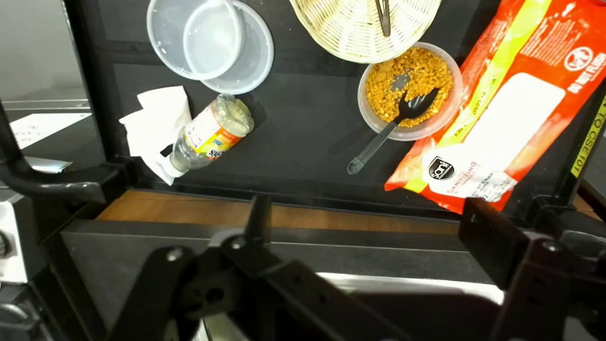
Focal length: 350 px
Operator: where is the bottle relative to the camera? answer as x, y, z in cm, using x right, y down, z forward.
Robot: (-9.9, -5.8, 43.3)
